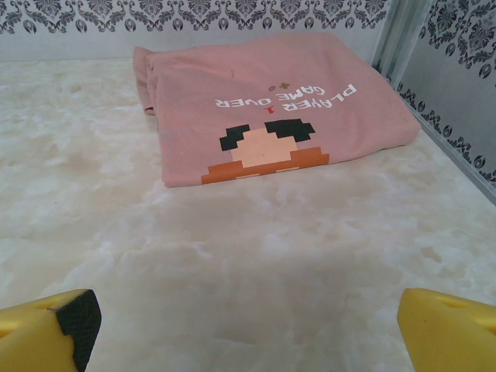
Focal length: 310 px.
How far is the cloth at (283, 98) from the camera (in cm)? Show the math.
Physical size ≈ 22.5 cm
Opposite edges: (156, 117), (387, 83)
Size in pixels = √((387 − 156)² + (117 − 83)²) = 233 px
Depth = focal length × physical size / size in pixels = 310 × 22.5 / 233 = 29.9 cm
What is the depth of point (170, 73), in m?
0.32
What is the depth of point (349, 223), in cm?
22.7
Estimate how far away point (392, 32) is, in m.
0.43
